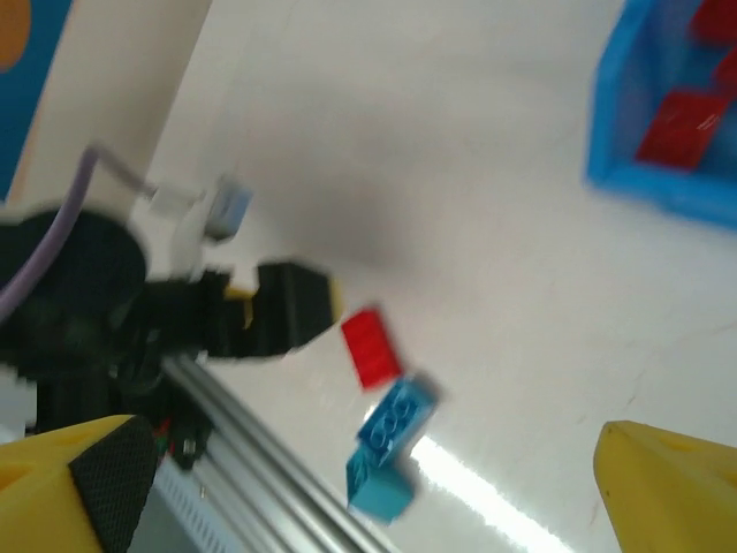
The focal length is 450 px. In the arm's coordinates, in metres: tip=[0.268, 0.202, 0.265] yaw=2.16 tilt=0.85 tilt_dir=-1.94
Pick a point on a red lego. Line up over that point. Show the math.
Red lego: at (366, 336)
Where the gripper would land: (576, 388)
Error right in the image ≈ -0.158 m
Error up in the image ≈ 0.039 m
Image right, in the arm's axes = (cos(yaw), sin(yaw)) = (cos(2.16), sin(2.16)) = (-0.556, 0.831)
Image up, in the arm's axes = (-sin(yaw), cos(yaw)) = (-0.831, -0.556)
Move = error right × image right + error up × image up = -0.158 × (-0.556, 0.831) + 0.039 × (-0.831, -0.556) = (0.055, -0.153) m
New position = tip + move = (0.268, 0.202) + (0.055, -0.153) = (0.323, 0.049) m
Length of the move = √(0.055² + (-0.153)²) = 0.163 m
Lined up before moving (within 0.02 m)? 0.163 ≥ 0.02, so no
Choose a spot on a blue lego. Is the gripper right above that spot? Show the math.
Blue lego: at (405, 408)
Where the gripper would land: (576, 388)
Error right in the image ≈ -0.122 m
Error up in the image ≈ -0.017 m
Image right, in the arm's axes = (cos(yaw), sin(yaw)) = (cos(2.16), sin(2.16)) = (-0.556, 0.831)
Image up, in the arm's axes = (-sin(yaw), cos(yaw)) = (-0.831, -0.556)
Move = error right × image right + error up × image up = -0.122 × (-0.556, 0.831) + (-0.017) × (-0.831, -0.556) = (0.082, -0.092) m
New position = tip + move = (0.268, 0.202) + (0.082, -0.092) = (0.350, 0.110) m
Length of the move = √(0.082² + (-0.092)²) = 0.123 m
Lined up (within 0.02 m)? 0.123 ≥ 0.02, so no
